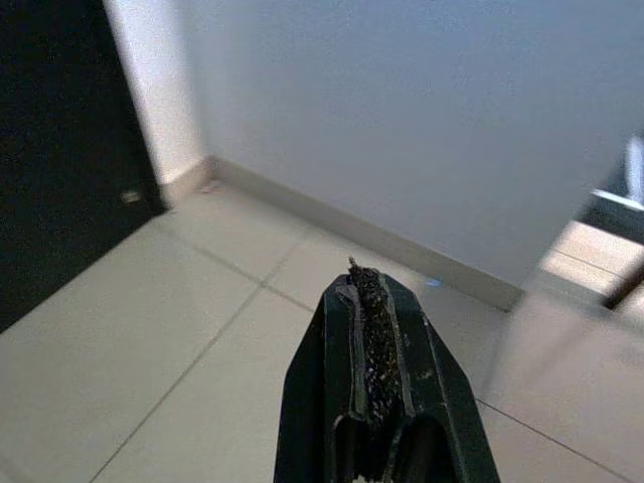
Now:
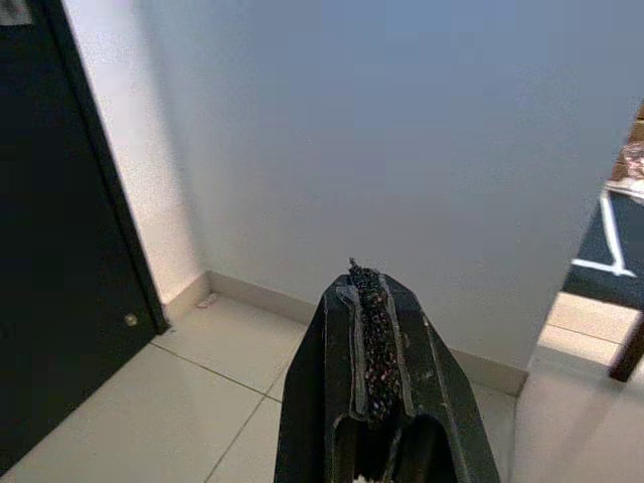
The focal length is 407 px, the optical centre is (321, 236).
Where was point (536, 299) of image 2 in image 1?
[553, 220]
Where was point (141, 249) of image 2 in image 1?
[141, 122]
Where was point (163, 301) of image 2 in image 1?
[163, 181]
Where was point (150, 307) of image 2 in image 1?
[149, 187]
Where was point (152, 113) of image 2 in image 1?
out of view
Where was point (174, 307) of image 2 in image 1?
[175, 188]
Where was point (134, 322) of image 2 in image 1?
[132, 199]
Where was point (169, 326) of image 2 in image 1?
[169, 207]
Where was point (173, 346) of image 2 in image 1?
[173, 228]
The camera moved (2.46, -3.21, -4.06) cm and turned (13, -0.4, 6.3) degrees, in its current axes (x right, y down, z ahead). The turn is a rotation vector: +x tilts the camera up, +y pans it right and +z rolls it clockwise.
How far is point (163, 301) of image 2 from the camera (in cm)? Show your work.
In image 1: (163, 181)
Lens distortion: small
Without the rotation = (163, 181) rotated by (-13, 0.4, -6.3) degrees = (166, 291)
Parallax in y = 291 - 301 = -10 px
Pixels from centre = 291 - 236 = 55 px
Depth = (focal length * move down - pixels from centre * move ahead) / parallax = (407 * (-3.21) - 55 * (-4.06)) / (-10) = (-1306.47 - (-223.3)) / (-10) = -1083.17 / (-10) = 108.3 cm
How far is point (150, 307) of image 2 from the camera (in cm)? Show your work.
In image 1: (149, 187)
Lens distortion: small
Without the rotation = (149, 187) rotated by (-13, 0.4, -6.3) degrees = (152, 299)
Parallax in y = 299 - 307 = -8 px, too small to triangulate
Depth ~ 106.5 cm
